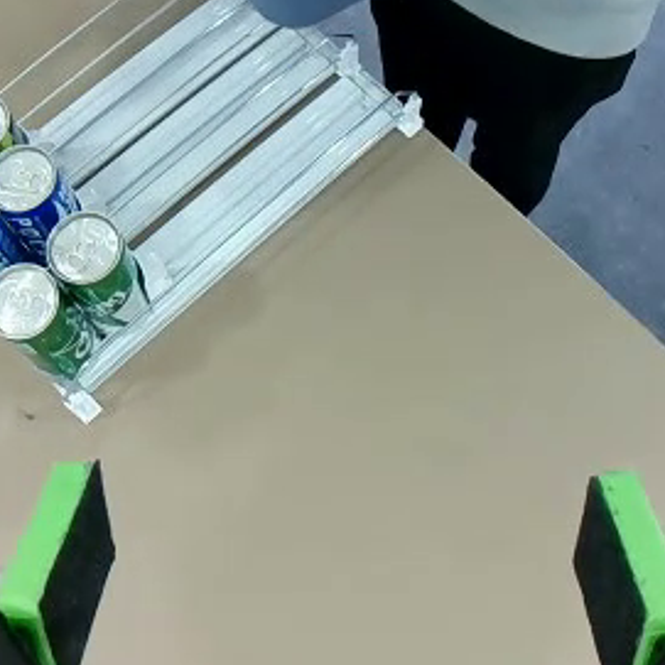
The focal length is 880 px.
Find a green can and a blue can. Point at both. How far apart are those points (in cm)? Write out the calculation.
Green can: pixel (94, 263), depth ≈ 56.7 cm
Blue can: pixel (33, 197), depth ≈ 58.0 cm
Offset in the image plane ≈ 6.5 cm
Depth offset = 58.0 - 56.7 = 1.3 cm
Total distance = sqrt(offset in the image plane^2 + depth offset^2) = sqrt(6.5^2 + 1.3^2) = 6.6 cm
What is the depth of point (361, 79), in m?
0.775
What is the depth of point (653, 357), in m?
0.701
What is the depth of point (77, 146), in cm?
74.5
